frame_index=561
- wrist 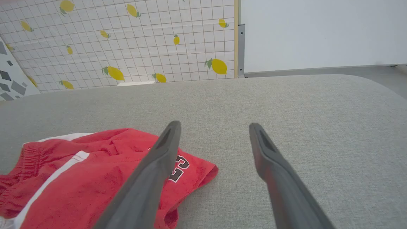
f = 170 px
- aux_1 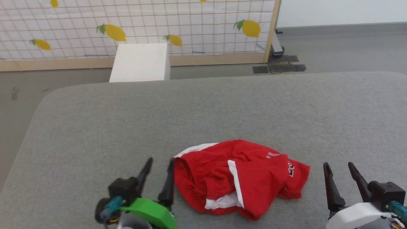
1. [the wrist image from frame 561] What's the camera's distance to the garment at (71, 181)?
16.9cm.
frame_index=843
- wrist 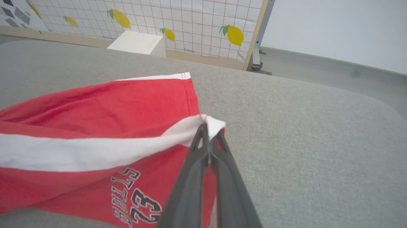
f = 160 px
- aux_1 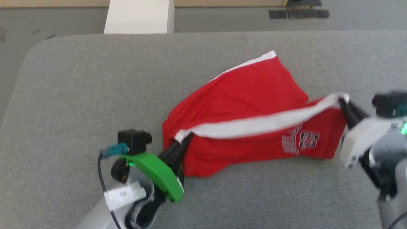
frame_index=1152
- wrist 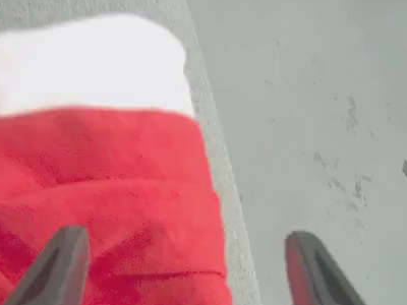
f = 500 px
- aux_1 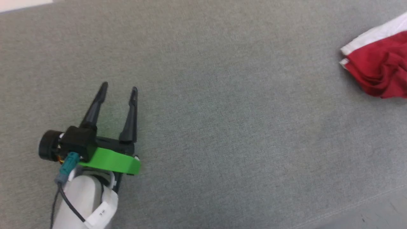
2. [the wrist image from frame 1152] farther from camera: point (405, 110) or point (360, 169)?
Point (405, 110).
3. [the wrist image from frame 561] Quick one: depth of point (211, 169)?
20.1cm.
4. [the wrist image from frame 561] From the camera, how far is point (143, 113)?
34.1cm.
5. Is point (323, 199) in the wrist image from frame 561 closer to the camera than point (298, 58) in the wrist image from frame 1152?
Yes.
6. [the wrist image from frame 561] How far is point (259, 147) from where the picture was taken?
8.6cm.
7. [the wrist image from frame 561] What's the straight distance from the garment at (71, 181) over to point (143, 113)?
18.4cm.
